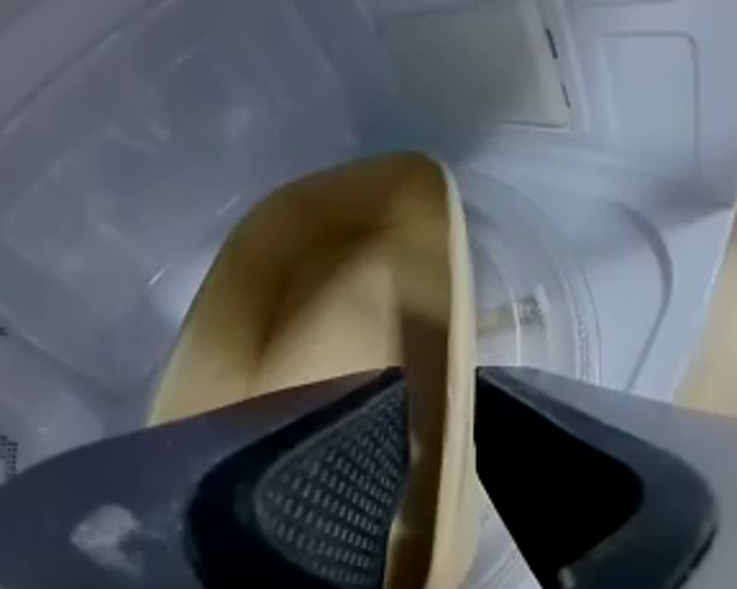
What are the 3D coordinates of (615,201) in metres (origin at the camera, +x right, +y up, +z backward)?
(0.111, 0.037, -0.149)

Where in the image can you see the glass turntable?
(528, 272)

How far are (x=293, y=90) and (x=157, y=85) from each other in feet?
0.289

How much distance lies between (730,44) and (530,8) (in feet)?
0.238

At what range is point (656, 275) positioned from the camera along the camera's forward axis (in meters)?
0.129

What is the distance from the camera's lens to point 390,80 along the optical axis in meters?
0.209

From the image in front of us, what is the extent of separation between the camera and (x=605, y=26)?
94mm

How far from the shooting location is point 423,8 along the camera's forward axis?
0.470 ft

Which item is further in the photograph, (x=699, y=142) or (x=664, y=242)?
(x=664, y=242)

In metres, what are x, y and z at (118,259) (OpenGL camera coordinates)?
(-0.159, 0.014, -0.234)

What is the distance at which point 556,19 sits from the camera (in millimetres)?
104

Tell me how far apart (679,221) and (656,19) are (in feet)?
0.281

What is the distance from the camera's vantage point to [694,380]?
0.449 ft

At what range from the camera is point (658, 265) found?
0.425 ft

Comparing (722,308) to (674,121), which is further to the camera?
(722,308)

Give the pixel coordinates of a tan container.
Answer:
(313,282)

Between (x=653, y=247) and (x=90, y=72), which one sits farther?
(x=90, y=72)

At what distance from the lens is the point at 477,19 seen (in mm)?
129

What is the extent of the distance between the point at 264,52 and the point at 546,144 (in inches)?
7.41
